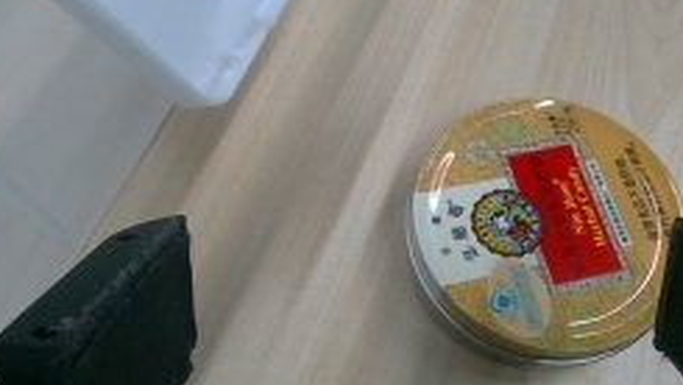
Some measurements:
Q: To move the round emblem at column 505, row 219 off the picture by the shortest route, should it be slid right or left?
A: Right.
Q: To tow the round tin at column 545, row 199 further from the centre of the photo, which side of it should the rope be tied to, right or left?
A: Right.
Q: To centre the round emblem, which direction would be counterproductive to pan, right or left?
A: Left.
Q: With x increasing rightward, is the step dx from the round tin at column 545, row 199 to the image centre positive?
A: No.
